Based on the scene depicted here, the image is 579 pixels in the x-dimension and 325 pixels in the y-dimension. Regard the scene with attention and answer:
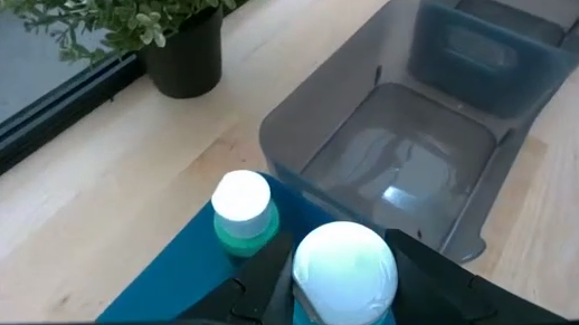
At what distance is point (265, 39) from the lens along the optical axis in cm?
38.9

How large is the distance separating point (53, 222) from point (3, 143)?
8.0cm

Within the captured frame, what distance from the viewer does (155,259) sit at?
18.2 centimetres

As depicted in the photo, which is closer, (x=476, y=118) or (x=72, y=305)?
(x=72, y=305)

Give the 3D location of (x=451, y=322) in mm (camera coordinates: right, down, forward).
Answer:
(29, 29, 63)

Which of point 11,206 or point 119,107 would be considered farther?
point 119,107

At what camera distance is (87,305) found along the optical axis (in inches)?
9.21

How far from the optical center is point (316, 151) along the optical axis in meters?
0.298

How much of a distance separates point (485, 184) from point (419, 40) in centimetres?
13.2

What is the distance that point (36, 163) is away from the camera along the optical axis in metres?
0.300

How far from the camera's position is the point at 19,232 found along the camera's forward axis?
265mm

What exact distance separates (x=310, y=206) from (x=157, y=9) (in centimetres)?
14.5

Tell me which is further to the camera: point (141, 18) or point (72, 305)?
point (72, 305)

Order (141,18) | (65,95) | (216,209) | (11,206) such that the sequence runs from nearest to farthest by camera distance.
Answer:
1. (216,209)
2. (141,18)
3. (11,206)
4. (65,95)

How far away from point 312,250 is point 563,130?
33.5 cm

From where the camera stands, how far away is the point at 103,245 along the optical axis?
0.847 feet

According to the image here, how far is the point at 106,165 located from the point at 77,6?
0.425 feet

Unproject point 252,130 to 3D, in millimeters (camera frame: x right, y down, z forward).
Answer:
(-32, -28, 318)

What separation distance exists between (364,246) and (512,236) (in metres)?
0.225

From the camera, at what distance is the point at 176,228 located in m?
0.265

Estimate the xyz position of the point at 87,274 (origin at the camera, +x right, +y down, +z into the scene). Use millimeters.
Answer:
(-137, 76, 246)

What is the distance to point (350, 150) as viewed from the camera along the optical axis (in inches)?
11.91

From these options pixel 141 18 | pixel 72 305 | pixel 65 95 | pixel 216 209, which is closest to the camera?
pixel 216 209
